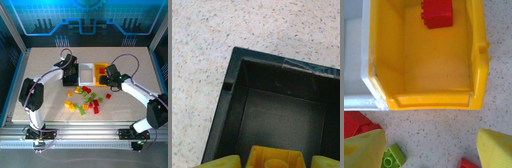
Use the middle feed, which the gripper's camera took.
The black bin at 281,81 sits 9.0 cm from the gripper's fingertips.
